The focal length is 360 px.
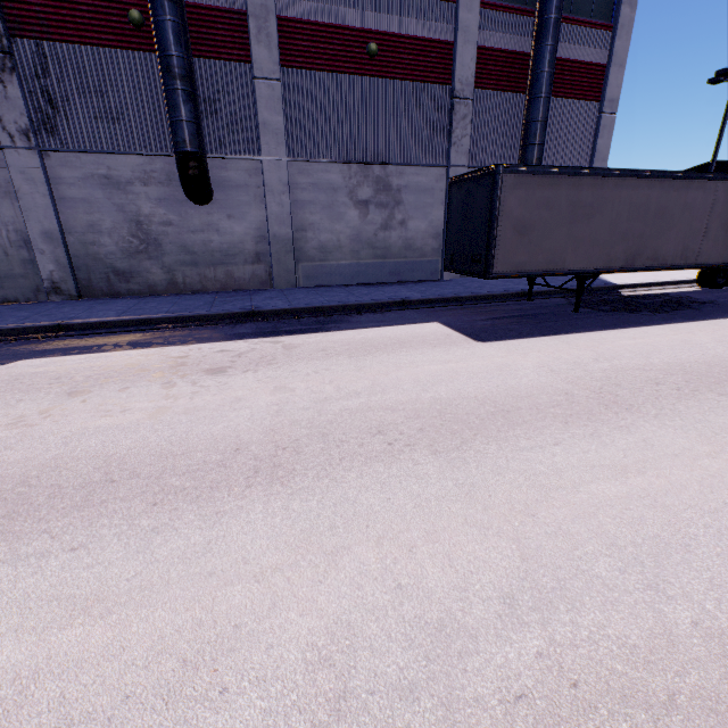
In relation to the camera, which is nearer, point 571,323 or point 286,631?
point 286,631

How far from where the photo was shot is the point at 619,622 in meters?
2.43

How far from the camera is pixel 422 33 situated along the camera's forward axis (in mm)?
14258

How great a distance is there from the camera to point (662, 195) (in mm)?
10750

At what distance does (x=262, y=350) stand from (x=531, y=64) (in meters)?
16.0

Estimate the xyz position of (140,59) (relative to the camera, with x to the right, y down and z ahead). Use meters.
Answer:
(-7.40, -10.07, 12.05)

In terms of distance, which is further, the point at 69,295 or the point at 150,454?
the point at 69,295

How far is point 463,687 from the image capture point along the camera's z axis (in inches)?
82.5

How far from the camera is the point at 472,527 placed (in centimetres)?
323

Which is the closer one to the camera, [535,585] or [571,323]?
[535,585]

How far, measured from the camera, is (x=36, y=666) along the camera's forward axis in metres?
2.23

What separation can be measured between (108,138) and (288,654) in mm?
16194

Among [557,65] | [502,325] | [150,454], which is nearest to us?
[150,454]

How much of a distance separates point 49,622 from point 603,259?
13515 millimetres

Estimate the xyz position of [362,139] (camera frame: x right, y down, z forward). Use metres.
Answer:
(-0.07, -9.15, 14.82)

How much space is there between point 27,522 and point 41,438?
1.85m

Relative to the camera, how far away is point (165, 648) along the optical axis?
2314mm

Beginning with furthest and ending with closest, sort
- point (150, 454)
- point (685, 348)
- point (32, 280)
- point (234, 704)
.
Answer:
point (32, 280) → point (685, 348) → point (150, 454) → point (234, 704)

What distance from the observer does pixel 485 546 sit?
3031mm

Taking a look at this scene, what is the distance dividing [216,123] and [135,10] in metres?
3.52

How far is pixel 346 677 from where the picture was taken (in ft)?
7.06

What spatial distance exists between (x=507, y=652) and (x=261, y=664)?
1526 mm

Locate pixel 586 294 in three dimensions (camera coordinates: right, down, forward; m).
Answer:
(8.80, -2.77, 14.40)
